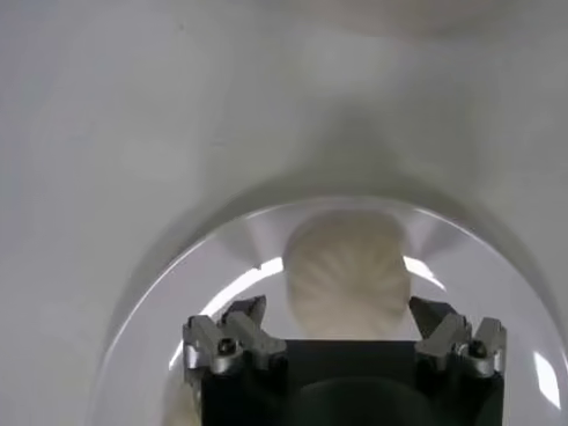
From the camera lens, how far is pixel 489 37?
0.861 feet

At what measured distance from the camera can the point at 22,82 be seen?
0.892ft

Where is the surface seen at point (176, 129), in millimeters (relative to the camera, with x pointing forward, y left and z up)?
(268, 72, 57)

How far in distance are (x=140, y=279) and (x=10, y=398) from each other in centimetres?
11.2

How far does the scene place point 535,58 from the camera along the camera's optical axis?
26.1 cm

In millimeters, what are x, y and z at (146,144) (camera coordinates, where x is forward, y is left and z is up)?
(269, 92, 46)

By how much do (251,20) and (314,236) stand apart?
0.509 ft

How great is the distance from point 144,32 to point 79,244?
0.489 ft

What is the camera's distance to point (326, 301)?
25.6 cm

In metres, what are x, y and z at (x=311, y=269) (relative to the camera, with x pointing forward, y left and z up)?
(0.254, -0.019, -0.037)

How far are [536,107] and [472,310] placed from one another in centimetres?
15.4

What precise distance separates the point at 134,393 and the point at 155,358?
0.02m

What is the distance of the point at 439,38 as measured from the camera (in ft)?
0.87

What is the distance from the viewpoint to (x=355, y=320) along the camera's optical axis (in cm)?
25.7

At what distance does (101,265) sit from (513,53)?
32.3 cm

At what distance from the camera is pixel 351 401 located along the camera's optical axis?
0.416 feet

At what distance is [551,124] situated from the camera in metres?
0.26

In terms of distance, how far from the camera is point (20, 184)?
270mm
